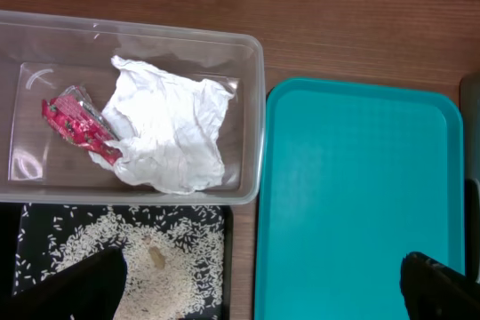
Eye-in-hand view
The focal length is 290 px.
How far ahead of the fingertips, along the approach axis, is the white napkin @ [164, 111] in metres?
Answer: Roughly 0.292 m.
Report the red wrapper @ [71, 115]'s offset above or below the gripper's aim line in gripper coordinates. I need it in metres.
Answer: 0.030 m down.
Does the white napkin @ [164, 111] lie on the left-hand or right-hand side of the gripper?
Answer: Left.
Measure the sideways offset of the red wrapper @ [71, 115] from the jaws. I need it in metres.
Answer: 0.233 m left.
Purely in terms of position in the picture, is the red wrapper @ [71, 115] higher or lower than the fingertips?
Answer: Higher.
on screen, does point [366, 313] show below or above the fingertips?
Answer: Below.
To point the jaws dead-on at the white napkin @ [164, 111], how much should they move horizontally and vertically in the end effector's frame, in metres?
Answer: 0.131 m left, then 0.035 m down.
